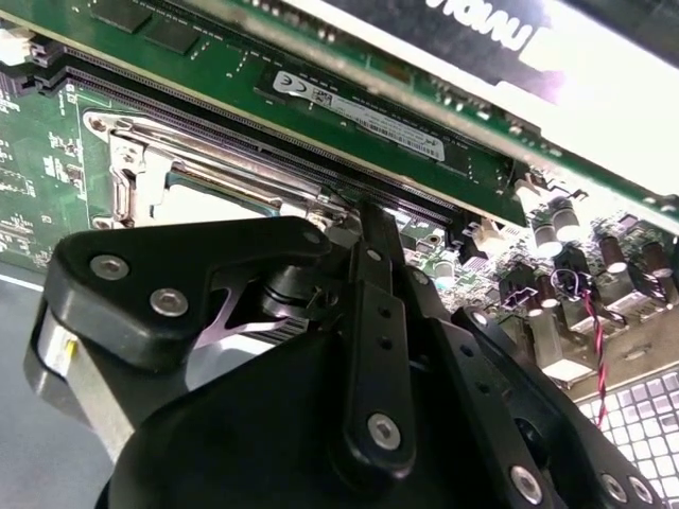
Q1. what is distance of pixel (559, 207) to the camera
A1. ~0.147 m

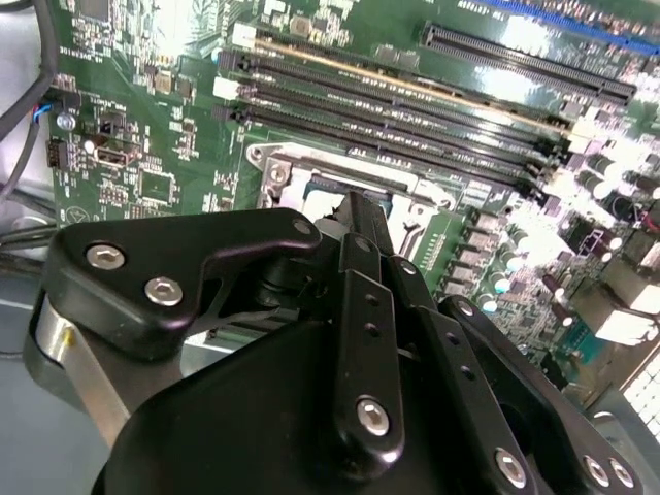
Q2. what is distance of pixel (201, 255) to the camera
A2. ~0.086 m

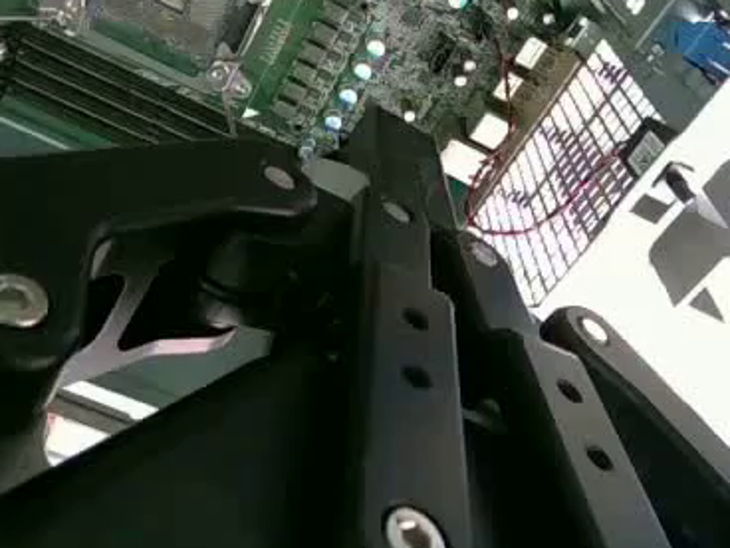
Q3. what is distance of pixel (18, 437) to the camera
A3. ~0.075 m

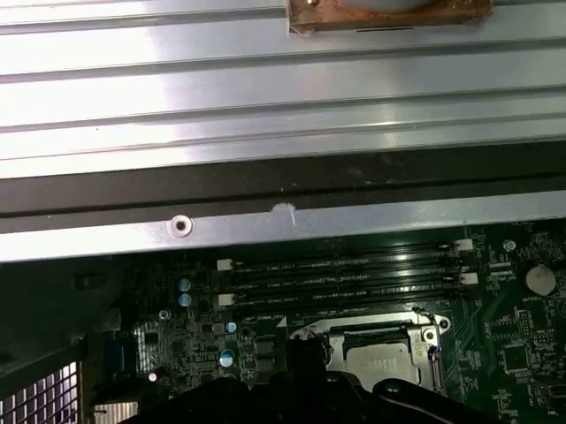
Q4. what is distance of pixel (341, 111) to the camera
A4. ~0.269 m

